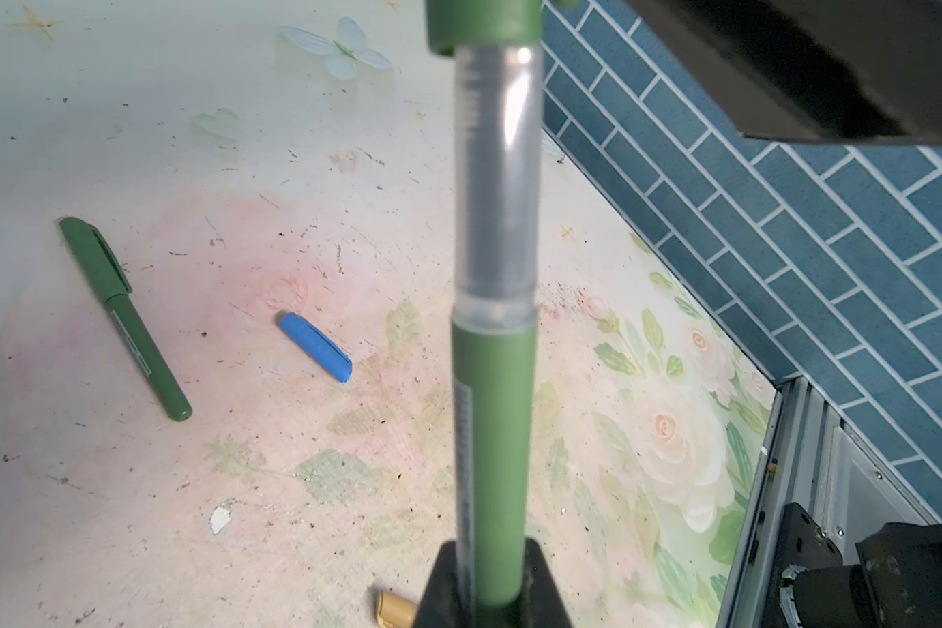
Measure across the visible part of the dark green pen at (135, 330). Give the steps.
Physical size ~ 14.1 cm
Endpoints: (73, 217), (185, 419)
Apparent size = sqrt((185 - 73)**2 + (419 - 217)**2) = 231 px
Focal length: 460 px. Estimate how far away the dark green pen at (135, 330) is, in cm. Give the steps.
Distance = focal length * physical size / apparent size = 460 * 14.1 / 231 = 28.1 cm
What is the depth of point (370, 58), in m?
0.52
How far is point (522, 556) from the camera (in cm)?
8.4
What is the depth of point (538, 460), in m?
0.37
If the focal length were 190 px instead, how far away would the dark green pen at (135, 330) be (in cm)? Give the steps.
Distance = focal length * physical size / apparent size = 190 * 14.1 / 231 = 11.6 cm
